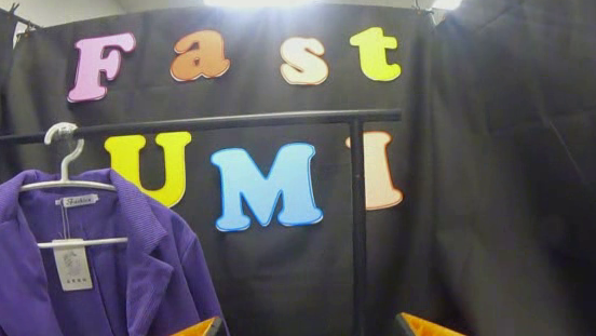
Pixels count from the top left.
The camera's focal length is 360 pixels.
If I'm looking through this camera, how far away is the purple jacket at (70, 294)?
Maybe 41.2 cm.
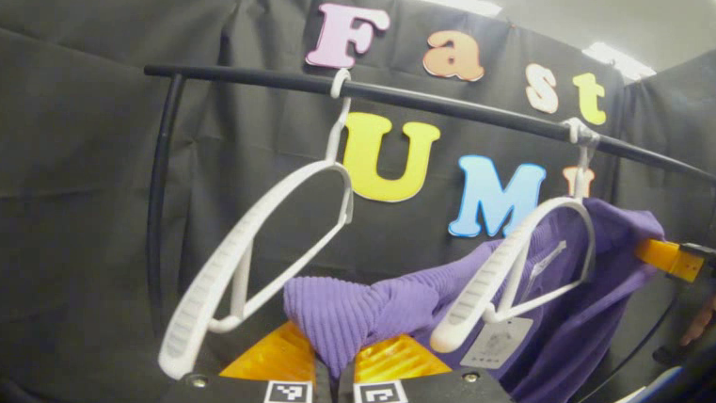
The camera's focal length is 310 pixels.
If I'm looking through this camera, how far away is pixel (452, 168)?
Maybe 98.9 cm.
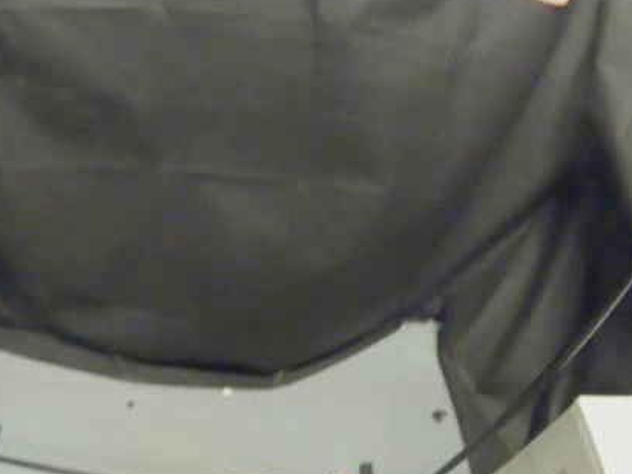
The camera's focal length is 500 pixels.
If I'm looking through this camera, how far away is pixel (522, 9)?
Maybe 96.2 cm.
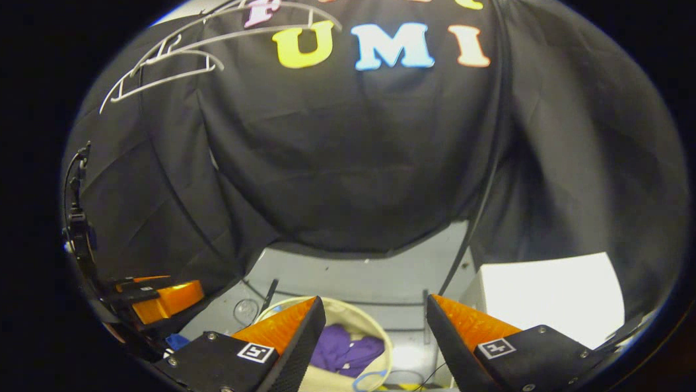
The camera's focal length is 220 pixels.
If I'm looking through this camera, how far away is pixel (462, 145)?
Maybe 91.0 cm.
